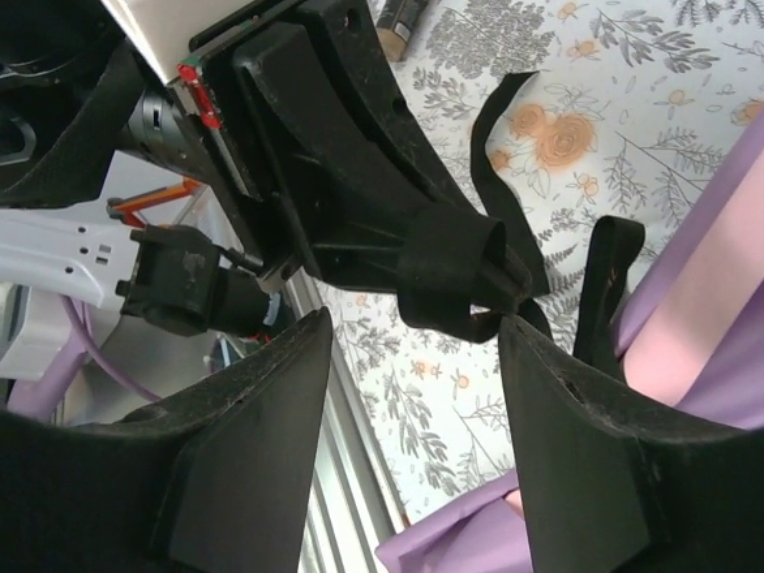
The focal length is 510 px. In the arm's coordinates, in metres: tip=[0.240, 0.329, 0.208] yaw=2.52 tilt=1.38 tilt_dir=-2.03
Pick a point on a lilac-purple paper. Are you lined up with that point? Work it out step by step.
Lilac-purple paper: pixel (476, 534)
Spot straight below the gripper: (635, 411)
Error right in the picture ≈ -0.074 m
Error up in the picture ≈ -0.062 m
Picture right, in the arm's axes = (cos(yaw), sin(yaw)) = (cos(2.52), sin(2.52)) = (-0.813, 0.582)
Picture up, in the arm's axes = (-sin(yaw), cos(yaw)) = (-0.582, -0.813)
Move = error right × picture right + error up × picture up = -0.074 × (-0.813, 0.582) + (-0.062) × (-0.582, -0.813) = (0.096, 0.007) m
Goal = tip + move = (0.240, 0.329) + (0.096, 0.007) = (0.336, 0.336) m
Distance to move = √(0.096² + 0.007²) = 0.096 m
Lined up (within 0.02 m)? 0.096 ≥ 0.02, so no
